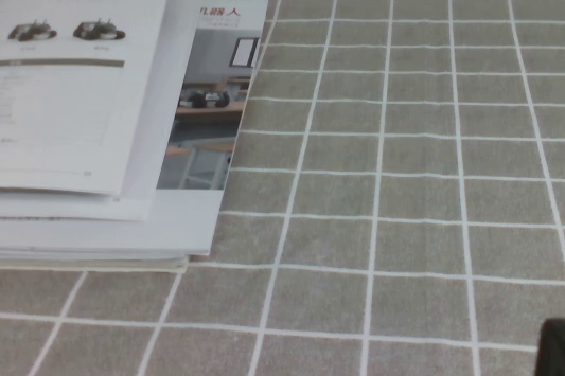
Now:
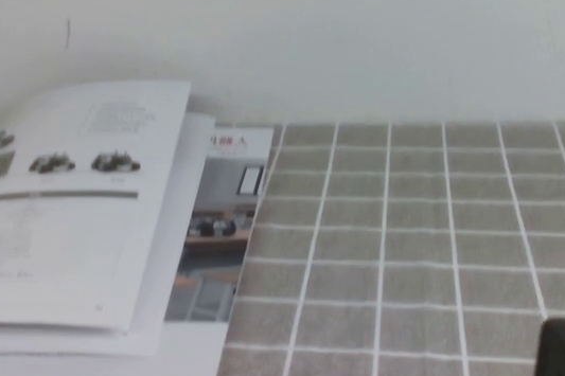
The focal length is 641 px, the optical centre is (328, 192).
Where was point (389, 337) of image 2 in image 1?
[388, 204]
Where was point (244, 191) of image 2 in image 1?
[237, 63]
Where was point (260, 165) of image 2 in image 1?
[254, 37]
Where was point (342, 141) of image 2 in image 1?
[341, 13]
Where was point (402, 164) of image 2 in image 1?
[404, 37]
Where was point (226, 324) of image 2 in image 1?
[221, 192]
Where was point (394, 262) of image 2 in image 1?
[395, 133]
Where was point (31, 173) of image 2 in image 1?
[10, 41]
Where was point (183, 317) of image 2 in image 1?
[177, 185]
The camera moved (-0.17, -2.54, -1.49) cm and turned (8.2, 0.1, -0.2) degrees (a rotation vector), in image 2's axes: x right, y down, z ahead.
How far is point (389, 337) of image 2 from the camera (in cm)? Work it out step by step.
In image 1: (388, 204)
Lens distortion: small
Corrected for the turn = (388, 204) rotated by (-8.2, -0.1, 0.2) degrees = (387, 297)
Parallax in y = 297 - 337 = -40 px
Pixels from centre = 297 - 192 = 105 px
Depth = (focal length · move down - pixels from centre · move ahead) / parallax = (641 · (-2.54) - 105 · (-1.49)) / (-40) = (-1628.14 - (-156.45)) / (-40) = -1471.69 / (-40) = 36.8 cm
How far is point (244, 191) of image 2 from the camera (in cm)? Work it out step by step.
In image 1: (237, 63)
Lens distortion: small
Corrected for the turn = (237, 63) rotated by (-8.2, -0.1, 0.2) degrees = (238, 156)
Parallax in y = 156 - 191 = -35 px
Pixels from centre = 156 - 192 = -36 px
Depth = (focal length · move down - pixels from centre · move ahead) / parallax = (641 · (-2.54) - (-36) · (-1.49)) / (-35) = (-1628.14 - 53.64) / (-35) = -1681.78 / (-35) = 48.1 cm
